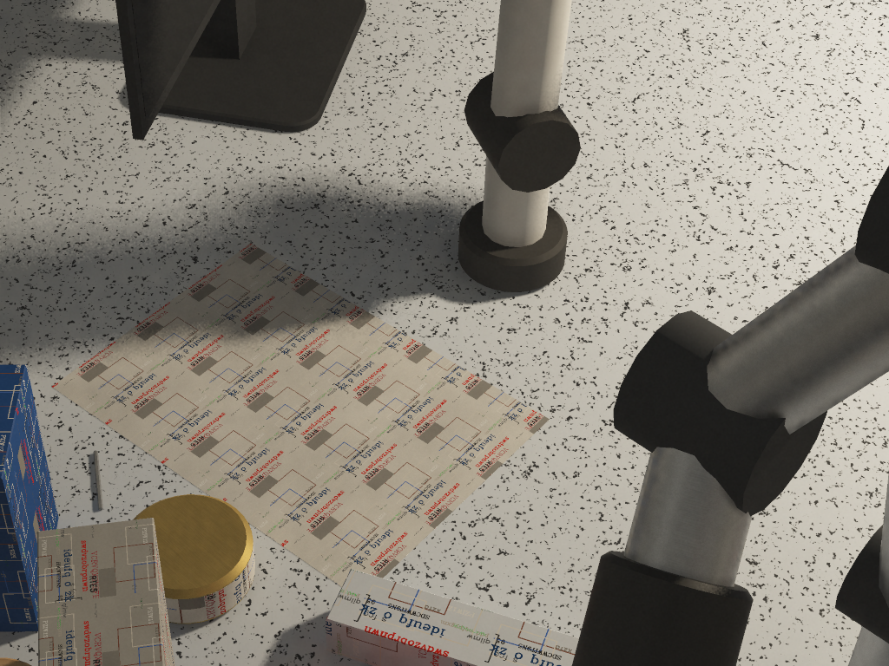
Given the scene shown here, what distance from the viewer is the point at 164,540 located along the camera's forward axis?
1.053 metres

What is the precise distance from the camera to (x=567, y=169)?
1216mm

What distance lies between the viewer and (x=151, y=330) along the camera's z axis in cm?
124.0

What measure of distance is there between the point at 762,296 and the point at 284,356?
0.379 metres

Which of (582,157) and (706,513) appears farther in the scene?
(582,157)

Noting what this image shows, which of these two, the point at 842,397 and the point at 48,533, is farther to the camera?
the point at 48,533

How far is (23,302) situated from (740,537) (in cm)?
73.6

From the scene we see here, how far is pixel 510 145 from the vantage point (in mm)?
1179

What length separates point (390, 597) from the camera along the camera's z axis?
1.027 metres

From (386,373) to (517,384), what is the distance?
0.320 feet

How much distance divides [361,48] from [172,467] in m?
0.529

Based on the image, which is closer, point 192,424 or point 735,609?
point 735,609

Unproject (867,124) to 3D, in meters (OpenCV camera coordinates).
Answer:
(0.376, -0.186, 1.456)

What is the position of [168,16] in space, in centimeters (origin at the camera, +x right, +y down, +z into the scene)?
(-20.7, -23.8, 123.1)

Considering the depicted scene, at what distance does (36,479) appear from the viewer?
3.395 feet

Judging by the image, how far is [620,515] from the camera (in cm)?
112.5

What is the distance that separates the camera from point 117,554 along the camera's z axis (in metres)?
0.823
